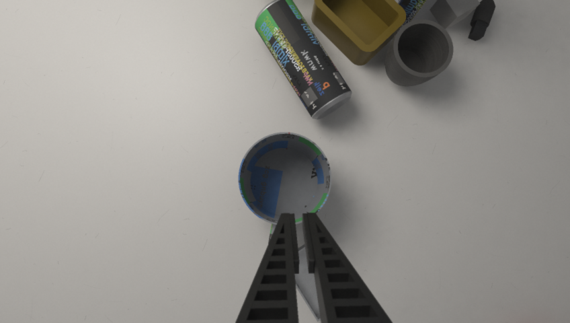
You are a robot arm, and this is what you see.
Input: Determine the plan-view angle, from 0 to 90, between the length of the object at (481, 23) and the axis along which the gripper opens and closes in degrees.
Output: 67
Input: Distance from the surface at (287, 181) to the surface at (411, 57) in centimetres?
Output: 21.4
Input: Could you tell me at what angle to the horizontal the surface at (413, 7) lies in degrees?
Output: 90
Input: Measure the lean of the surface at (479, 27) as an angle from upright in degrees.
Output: 90
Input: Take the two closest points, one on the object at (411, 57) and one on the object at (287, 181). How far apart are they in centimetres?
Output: 12.7
